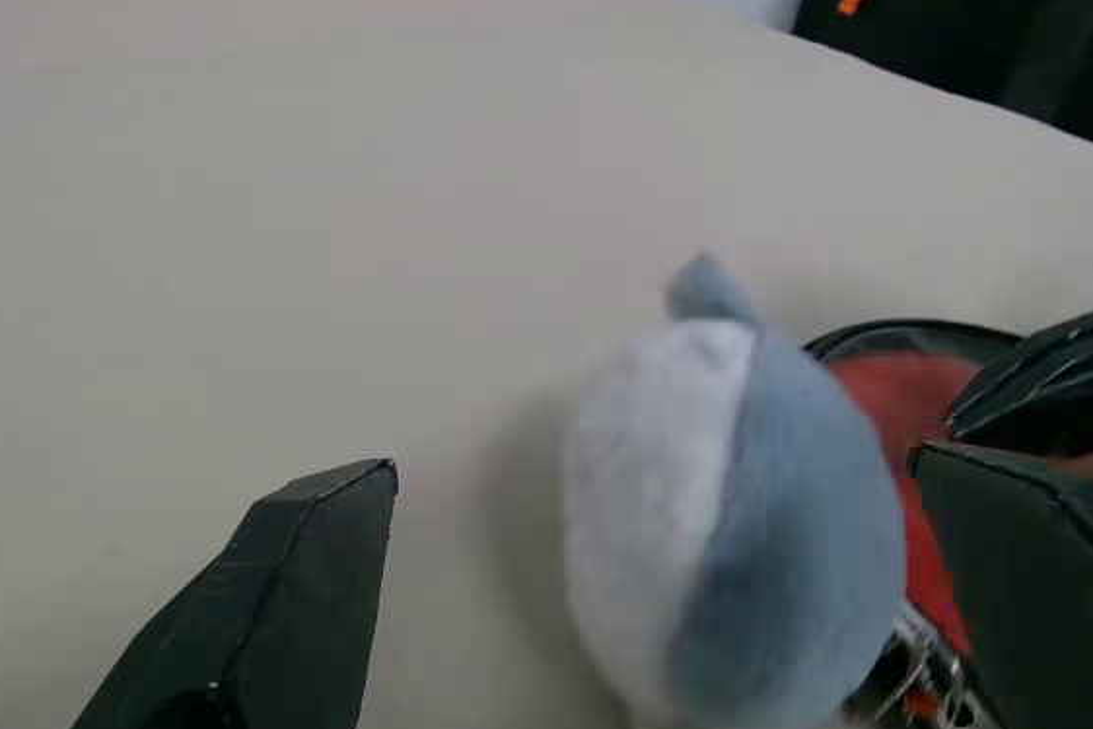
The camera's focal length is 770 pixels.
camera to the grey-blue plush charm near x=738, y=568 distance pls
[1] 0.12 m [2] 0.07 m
1
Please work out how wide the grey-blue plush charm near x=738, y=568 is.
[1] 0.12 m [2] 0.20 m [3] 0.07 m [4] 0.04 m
3
